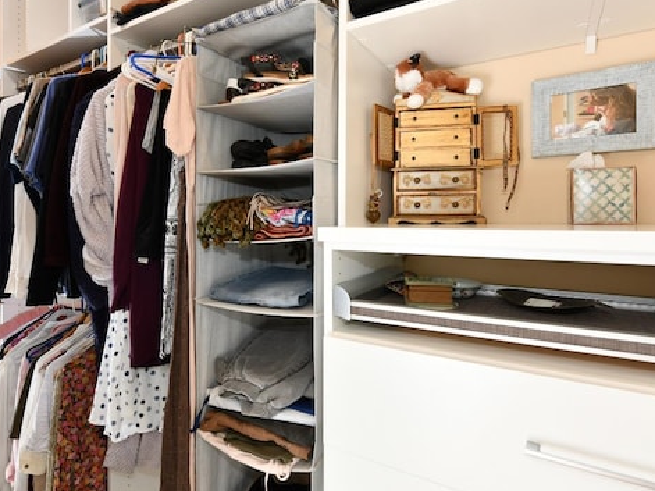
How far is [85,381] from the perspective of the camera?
1.38 meters

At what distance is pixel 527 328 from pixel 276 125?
97cm

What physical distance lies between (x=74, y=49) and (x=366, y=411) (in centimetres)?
196

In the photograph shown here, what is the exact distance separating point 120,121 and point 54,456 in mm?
1134

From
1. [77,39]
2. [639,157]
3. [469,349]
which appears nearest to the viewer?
[469,349]

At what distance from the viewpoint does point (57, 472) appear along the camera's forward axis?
1276 mm

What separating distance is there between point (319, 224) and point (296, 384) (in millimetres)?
431

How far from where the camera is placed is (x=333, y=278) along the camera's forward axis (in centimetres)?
85

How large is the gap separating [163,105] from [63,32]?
1.18m

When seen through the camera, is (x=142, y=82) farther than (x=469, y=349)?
Yes

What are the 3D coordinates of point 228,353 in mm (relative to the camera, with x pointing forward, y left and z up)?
(1213, 307, -331)

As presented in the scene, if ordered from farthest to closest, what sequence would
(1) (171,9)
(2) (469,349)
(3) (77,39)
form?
(3) (77,39) → (1) (171,9) → (2) (469,349)

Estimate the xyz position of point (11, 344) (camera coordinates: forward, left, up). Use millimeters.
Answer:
(1582, 1343, -419)

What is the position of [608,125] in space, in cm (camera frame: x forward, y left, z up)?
(98, -63, 27)

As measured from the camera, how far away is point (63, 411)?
51.3 inches

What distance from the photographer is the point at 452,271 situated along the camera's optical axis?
1.15m

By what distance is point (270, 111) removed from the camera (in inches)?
44.9

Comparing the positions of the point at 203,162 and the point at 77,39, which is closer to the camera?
the point at 203,162

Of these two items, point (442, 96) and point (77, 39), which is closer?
point (442, 96)

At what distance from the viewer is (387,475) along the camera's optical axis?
756 millimetres

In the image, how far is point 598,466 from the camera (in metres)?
0.60

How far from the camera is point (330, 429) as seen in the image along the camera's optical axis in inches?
31.7

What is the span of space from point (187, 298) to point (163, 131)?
0.49 m
